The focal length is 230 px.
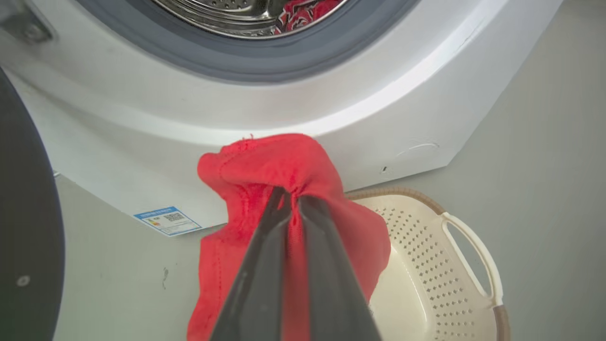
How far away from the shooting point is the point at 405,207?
36.8 cm

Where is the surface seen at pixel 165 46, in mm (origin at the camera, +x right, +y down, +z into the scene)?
(-125, -109, 212)

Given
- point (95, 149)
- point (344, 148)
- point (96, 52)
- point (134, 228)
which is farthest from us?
point (134, 228)

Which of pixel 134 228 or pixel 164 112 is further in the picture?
pixel 134 228

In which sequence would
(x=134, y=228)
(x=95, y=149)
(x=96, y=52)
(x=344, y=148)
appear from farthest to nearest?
(x=134, y=228), (x=344, y=148), (x=95, y=149), (x=96, y=52)

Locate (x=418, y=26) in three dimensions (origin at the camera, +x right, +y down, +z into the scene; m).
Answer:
(0.127, -0.149, 0.249)

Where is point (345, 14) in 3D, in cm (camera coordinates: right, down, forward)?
(5.5, -18.3, 28.2)

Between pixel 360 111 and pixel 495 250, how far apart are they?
38.2cm

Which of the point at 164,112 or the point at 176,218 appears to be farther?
the point at 176,218

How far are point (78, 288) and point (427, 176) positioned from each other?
2.629 feet

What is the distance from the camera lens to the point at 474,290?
287 mm

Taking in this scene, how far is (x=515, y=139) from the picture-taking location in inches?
21.61

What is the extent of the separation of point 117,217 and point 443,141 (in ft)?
2.387

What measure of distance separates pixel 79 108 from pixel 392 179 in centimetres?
49.3

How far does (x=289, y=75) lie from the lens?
0.264 metres

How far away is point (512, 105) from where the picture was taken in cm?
60.7

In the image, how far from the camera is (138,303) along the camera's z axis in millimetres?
452

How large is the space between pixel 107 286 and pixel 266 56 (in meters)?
0.571

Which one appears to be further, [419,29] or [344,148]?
[344,148]

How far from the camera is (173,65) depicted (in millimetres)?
227

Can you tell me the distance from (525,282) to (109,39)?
2.197 ft

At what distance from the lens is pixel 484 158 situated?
21.04 inches

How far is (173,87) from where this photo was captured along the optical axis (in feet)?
0.802
